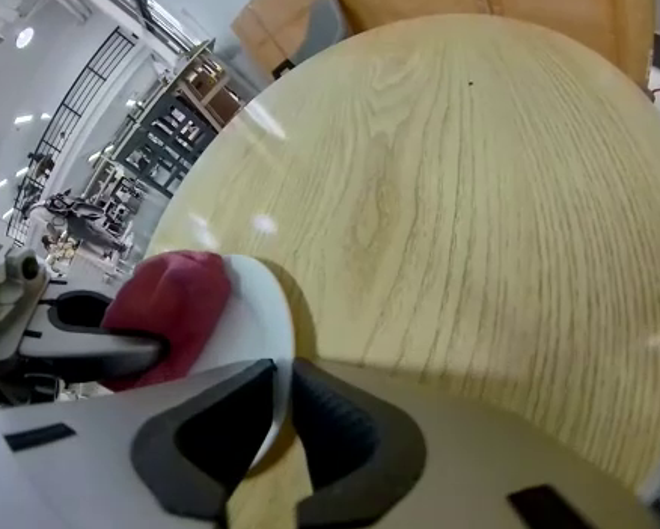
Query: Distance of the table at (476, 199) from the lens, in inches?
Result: 4.1 inches
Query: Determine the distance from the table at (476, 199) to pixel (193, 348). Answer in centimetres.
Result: 19.7 centimetres
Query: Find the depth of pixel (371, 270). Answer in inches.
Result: 4.6 inches
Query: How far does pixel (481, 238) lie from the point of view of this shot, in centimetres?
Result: 9.8 centimetres
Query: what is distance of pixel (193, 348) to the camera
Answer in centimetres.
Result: 14.0 centimetres
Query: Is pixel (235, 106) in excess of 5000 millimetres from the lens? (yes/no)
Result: no
